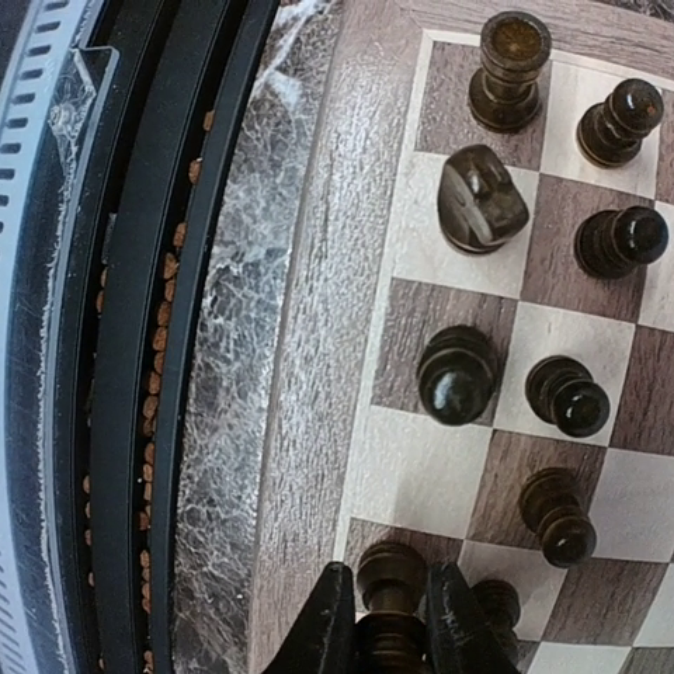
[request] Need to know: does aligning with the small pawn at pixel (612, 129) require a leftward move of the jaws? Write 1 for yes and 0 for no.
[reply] 0
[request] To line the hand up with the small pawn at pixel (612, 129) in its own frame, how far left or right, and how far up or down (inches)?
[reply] 1.8 in to the right, 3.5 in up
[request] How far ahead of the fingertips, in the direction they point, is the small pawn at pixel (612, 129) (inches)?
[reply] ~1.3 in
